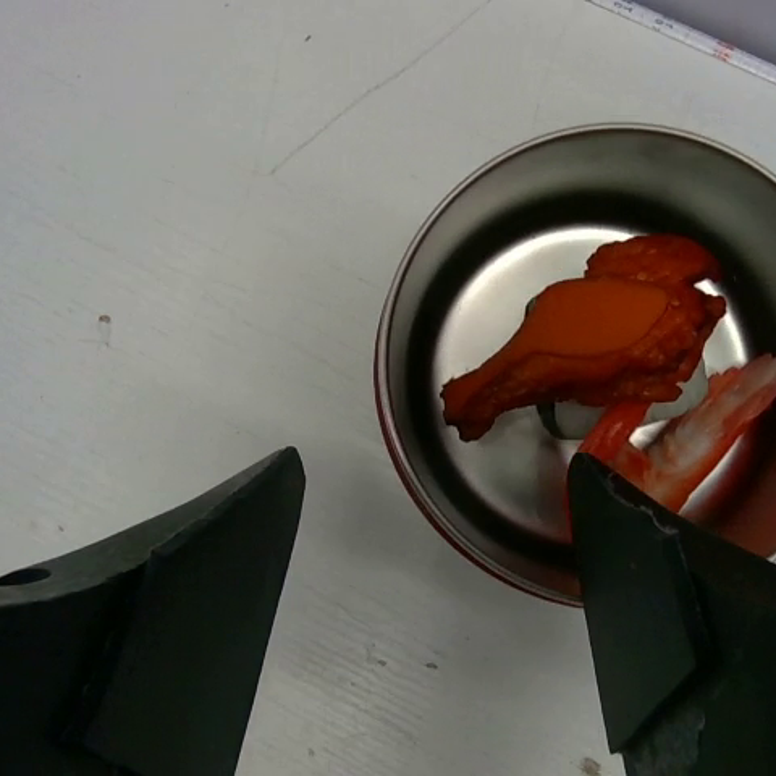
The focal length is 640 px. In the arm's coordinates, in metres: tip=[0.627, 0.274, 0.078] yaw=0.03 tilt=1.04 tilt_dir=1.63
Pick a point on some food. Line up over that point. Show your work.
Food: at (615, 335)
Going straight down, the gripper lands at: (437, 469)
Error right in the image ≈ 0.042 m
Error up in the image ≈ 0.030 m
Image right, in the arm's axes = (cos(yaw), sin(yaw)) = (cos(0.03), sin(0.03)) = (1.000, 0.030)
Image up, in the arm's axes = (-sin(yaw), cos(yaw)) = (-0.030, 1.000)
Move = error right × image right + error up × image up = 0.042 × (1.000, 0.030) + 0.030 × (-0.030, 1.000) = (0.041, 0.031) m
Target = tip + move = (0.627, 0.274) + (0.041, 0.031) = (0.668, 0.305) m
Distance to move = √(0.041² + 0.031²) = 0.051 m
Lined up already (within 0.02 m)? 0.051 ≥ 0.02, so no
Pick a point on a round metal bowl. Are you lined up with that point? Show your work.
Round metal bowl: at (521, 225)
Going straight down, the gripper lands at: (437, 469)
Error right in the image ≈ 0.023 m
Error up in the image ≈ 0.074 m
Image right, in the arm's axes = (cos(yaw), sin(yaw)) = (cos(0.03), sin(0.03)) = (1.000, 0.030)
Image up, in the arm's axes = (-sin(yaw), cos(yaw)) = (-0.030, 1.000)
Move = error right × image right + error up × image up = 0.023 × (1.000, 0.030) + 0.074 × (-0.030, 1.000) = (0.021, 0.075) m
Target = tip + move = (0.627, 0.274) + (0.021, 0.075) = (0.648, 0.349) m
Distance to move = √(0.021² + 0.075²) = 0.078 m
Lined up (within 0.02 m)? 0.078 ≥ 0.02, so no
